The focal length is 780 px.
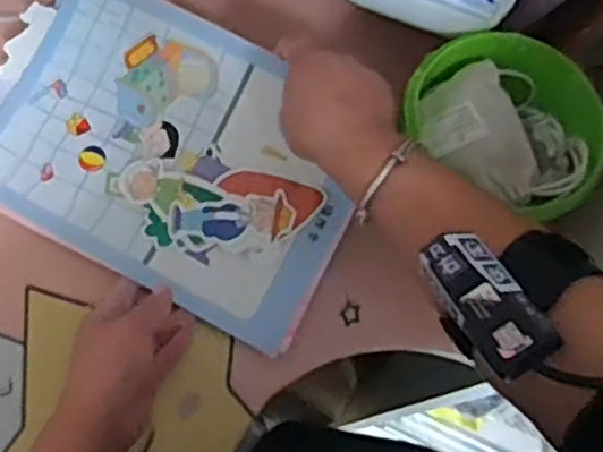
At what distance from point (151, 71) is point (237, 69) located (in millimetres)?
72

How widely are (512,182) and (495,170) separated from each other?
14 mm

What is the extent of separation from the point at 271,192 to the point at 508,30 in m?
0.207

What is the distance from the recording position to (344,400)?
1.045m

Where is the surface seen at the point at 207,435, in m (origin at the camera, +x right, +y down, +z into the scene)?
(-0.069, 0.150, 0.571)

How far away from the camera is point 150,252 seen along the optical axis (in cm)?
58.8

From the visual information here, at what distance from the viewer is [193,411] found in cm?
57.7

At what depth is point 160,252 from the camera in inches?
23.21

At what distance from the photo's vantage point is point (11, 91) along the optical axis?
1.982 feet

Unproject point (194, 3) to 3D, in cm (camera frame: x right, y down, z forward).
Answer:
(-9.9, -20.7, 70.7)

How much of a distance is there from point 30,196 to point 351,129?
26.2cm

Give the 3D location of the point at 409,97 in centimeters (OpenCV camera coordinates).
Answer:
(7.1, -8.8, 54.5)

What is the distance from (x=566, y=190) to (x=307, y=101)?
180 mm

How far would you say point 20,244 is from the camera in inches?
23.46

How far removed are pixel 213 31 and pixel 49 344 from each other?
0.902 feet

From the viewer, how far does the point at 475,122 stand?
1.806 ft

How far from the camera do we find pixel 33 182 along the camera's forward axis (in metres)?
0.588

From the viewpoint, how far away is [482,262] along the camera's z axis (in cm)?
40.2
